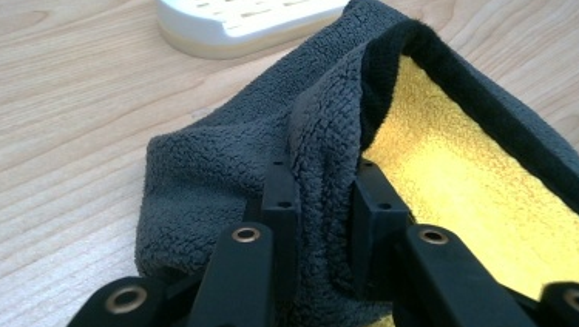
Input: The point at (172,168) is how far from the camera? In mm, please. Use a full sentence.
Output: In camera coordinates, the point at (172,168) has a depth of 108 millimeters.
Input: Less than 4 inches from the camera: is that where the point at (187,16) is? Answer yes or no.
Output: no
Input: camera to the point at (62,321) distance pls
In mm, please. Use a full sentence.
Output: From the lens, the point at (62,321) is about 103 millimeters away.
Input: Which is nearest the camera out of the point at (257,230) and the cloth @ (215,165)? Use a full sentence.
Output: Looking at the point at (257,230) and the cloth @ (215,165), what sits nearer the lens is the point at (257,230).
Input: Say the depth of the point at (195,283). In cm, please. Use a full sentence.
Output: Relative to the camera, the point at (195,283) sits at a depth of 7 centimeters.
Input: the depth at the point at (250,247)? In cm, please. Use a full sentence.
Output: Measured from the camera, the point at (250,247) is 7 centimeters away.
